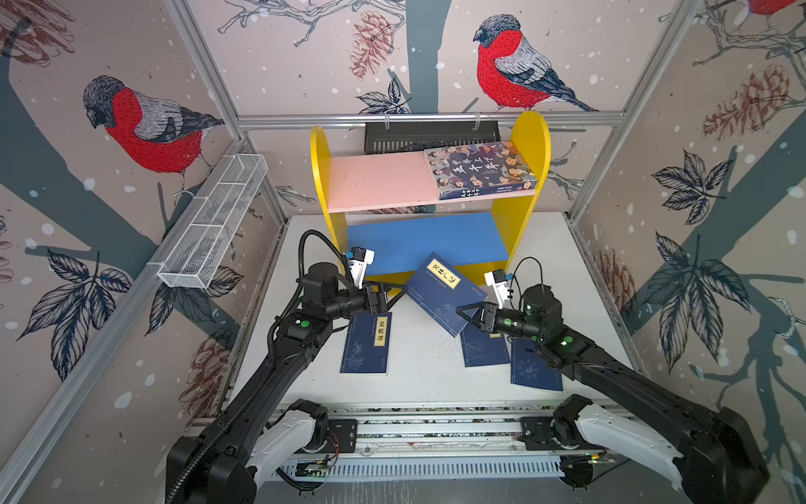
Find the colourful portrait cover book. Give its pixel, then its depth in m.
(486, 169), 0.734 m
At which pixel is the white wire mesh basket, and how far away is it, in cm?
(195, 257), 71.5 cm
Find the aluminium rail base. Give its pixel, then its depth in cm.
(427, 440), 74.4 cm
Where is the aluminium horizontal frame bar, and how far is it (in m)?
(439, 121), 0.958 m
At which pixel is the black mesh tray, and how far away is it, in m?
(400, 137), 0.962 m
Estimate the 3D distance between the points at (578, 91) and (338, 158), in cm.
72.9
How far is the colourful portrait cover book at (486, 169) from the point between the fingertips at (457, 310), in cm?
34.9
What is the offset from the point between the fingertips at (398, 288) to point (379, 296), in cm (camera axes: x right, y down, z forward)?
-3.6, 0.4, -9.3
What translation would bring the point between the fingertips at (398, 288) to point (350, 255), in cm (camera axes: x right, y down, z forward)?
-10.4, -8.2, -5.8
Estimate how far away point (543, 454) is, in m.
0.71
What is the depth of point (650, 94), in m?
0.86
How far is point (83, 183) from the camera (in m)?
0.53
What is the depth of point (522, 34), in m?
0.80
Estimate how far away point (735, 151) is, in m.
0.62
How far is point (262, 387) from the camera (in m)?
0.46
